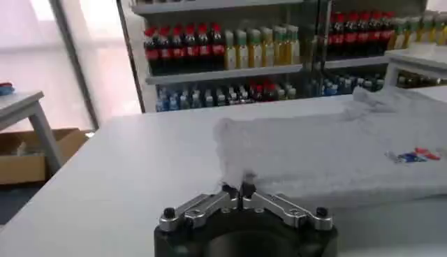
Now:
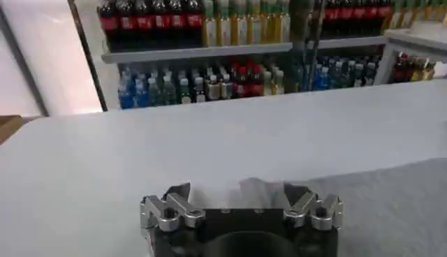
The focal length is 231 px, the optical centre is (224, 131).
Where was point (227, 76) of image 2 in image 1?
[245, 94]
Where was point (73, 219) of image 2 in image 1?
[142, 158]
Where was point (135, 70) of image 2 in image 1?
[170, 90]
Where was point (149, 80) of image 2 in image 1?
[181, 98]
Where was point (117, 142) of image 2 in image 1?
[162, 127]
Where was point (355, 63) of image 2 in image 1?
[365, 81]
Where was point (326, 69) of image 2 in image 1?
[336, 86]
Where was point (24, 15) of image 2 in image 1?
[88, 50]
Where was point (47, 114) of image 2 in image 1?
[98, 128]
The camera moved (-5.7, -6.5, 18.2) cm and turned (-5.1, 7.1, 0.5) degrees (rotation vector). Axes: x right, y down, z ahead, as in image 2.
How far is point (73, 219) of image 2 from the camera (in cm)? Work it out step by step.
In image 1: (142, 158)
Lens distortion: small
Corrected for the turn = (142, 158) rotated by (5.1, -7.1, -0.5) degrees = (109, 139)
Disparity in y = 139 - 219 = -80 px
Pixels from centre = 139 - 131 = 8 px
Depth = (focal length * move down - pixels from centre * move ahead) / disparity = (231 * (-6.5) - 8 * 18.2) / (-80) = (-1501.5 - 145.6) / (-80) = -1647.1 / (-80) = 20.6 cm
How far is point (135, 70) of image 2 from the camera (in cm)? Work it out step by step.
In image 1: (170, 90)
Lens distortion: small
Corrected for the turn = (170, 90) rotated by (5.1, -7.1, -0.5) degrees = (137, 67)
Disparity in y = 67 - 70 = -3 px, too small to triangulate
Depth by eye: about 121.6 cm
